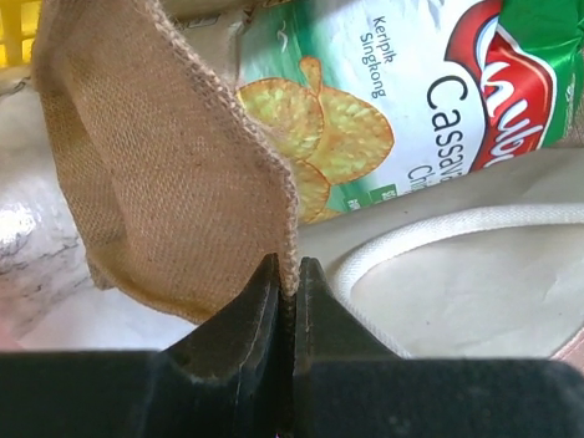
### The point at (3, 92) — depth?
12.0 in

### Estimate the camera's range to the red logo at (512, 79).
9.0 in

### depth from camera for the point at (295, 268)
5.0 in

### I want to know how far the point at (489, 0) is from the camera.
8.3 in

### Give me the range from the camera to the point at (308, 194).
10.3 in

### How far does the camera sit from the point at (497, 138)?
9.8 in

### Estimate how far from the lens the point at (348, 122) is.
9.1 in

### what is distance of the point at (395, 365) to the camera
1.3 in

